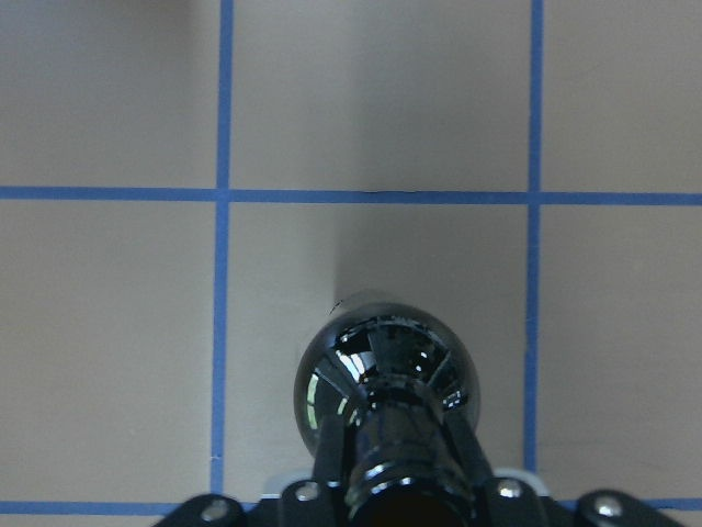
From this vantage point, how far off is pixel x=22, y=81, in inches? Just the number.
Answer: 15.1
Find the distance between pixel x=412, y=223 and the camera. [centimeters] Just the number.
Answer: 39.3
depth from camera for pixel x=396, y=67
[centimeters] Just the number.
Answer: 39.3
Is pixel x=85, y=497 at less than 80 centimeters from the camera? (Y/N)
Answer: Y
